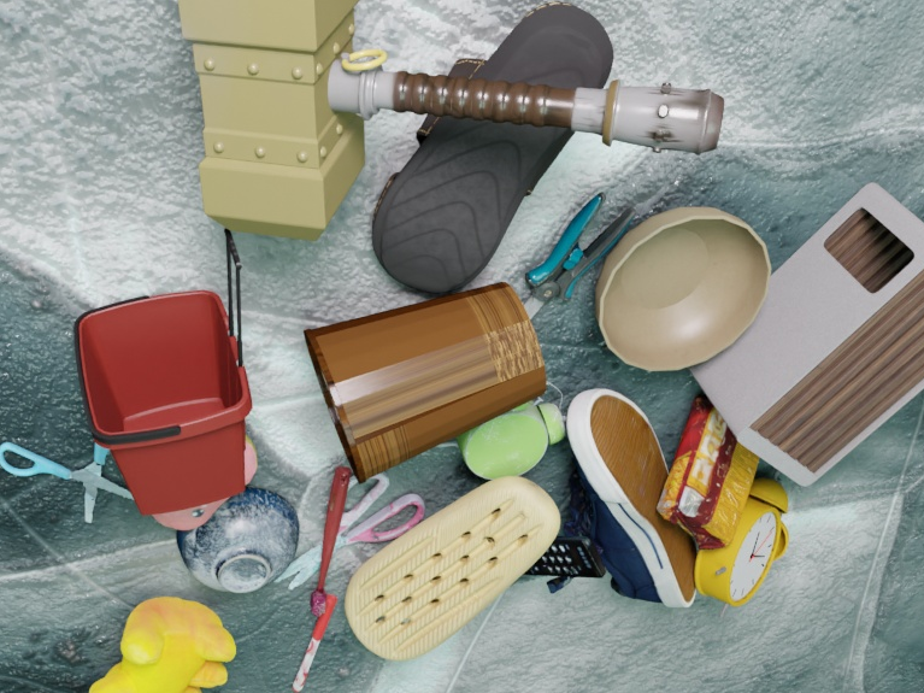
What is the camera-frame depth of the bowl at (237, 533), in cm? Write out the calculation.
Opposite edges: (193, 576), (295, 510)
Physical size across the line of sight ≈ 11.2 cm
Apparent size = sqrt((295 - 193)^2 + (576 - 510)^2) = 121 px
Focal length ≈ 1110 px
Depth = focal length * physical size / apparent size = 1110 * 11.2 / 121 = 102.7 cm
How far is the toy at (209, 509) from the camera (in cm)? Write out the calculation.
Opposite edges: (162, 526), (254, 446)
Physical size across the line of sight ≈ 10.6 cm
Apparent size = sqrt((254 - 162)^2 + (526 - 446)^2) = 122 px
Depth = focal length * physical size / apparent size = 1110 * 10.6 / 122 = 96.4 cm
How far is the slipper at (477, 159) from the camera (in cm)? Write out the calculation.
Opposite edges: (576, 6), (396, 282)
Physical size across the line of sight ≈ 24.4 cm
Apparent size = sqrt((576 - 396)^2 + (282 - 6)^2) = 330 px
Depth = focal length * physical size / apparent size = 1110 * 24.4 / 330 = 82.1 cm
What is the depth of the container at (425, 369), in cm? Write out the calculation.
Opposite edges: (328, 407), (534, 329)
Physical size across the line of sight ≈ 18.1 cm
Apparent size = sqrt((534 - 328)^2 + (407 - 329)^2) = 220 px
Depth = focal length * physical size / apparent size = 1110 * 18.1 / 220 = 91.3 cm
